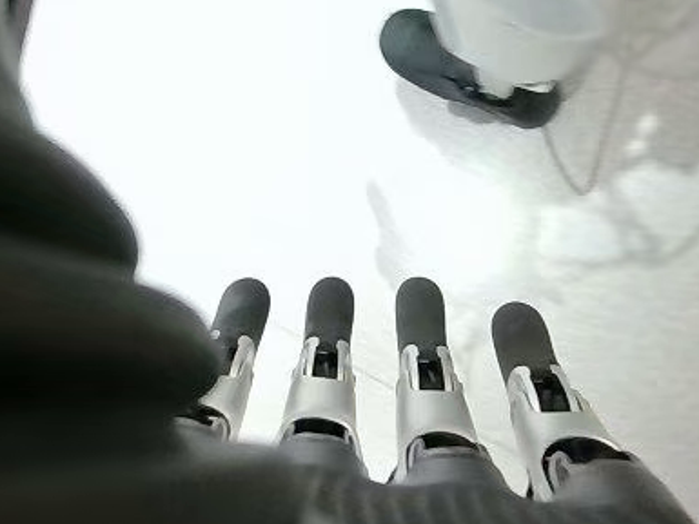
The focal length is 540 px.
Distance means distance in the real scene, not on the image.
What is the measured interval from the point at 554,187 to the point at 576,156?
3.3cm

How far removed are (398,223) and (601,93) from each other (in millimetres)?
218

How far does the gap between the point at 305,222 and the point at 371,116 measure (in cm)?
12.7

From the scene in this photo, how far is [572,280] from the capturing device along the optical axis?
1.799ft

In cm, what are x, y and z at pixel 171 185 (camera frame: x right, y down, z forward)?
(-19.7, -8.4, 59.2)

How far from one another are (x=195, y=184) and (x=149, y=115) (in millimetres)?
85

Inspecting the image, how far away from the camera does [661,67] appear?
19.58 inches

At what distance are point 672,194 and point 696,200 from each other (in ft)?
0.067

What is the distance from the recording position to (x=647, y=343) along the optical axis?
547mm

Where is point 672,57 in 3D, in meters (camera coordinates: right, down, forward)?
(0.280, -0.178, 0.494)

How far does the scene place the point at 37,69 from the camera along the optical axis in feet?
1.882

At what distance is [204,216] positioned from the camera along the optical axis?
1.955 ft

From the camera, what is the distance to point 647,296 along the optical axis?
1.764 ft

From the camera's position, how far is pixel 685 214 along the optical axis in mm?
518

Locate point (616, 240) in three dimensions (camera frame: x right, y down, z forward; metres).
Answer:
(0.255, -0.020, 0.534)

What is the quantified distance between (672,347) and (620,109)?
235 mm

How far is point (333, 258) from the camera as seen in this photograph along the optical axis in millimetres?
584

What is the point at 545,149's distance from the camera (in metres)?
0.530
